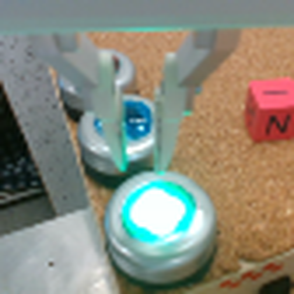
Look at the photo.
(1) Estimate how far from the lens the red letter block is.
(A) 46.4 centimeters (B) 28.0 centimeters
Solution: (B) 28.0 centimeters
